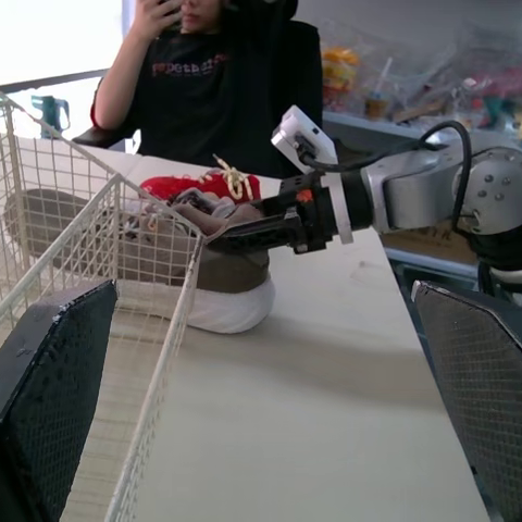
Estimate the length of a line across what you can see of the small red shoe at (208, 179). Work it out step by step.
Actual size ≈ 13.6 cm
Edge pixels: (156, 177), (259, 181)
Apparent size = √((259 − 156)² + (181 − 177)²) = 103 px
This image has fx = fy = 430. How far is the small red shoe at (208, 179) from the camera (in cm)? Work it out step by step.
Distance = focal length × actual size ÷ apparent size = 430 × 13.6 ÷ 103 = 56.8 cm
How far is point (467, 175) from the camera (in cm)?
31.0
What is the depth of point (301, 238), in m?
0.339
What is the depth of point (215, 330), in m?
0.377
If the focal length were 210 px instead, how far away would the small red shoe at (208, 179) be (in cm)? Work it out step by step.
Distance = focal length × actual size ÷ apparent size = 210 × 13.6 ÷ 103 = 27.7 cm
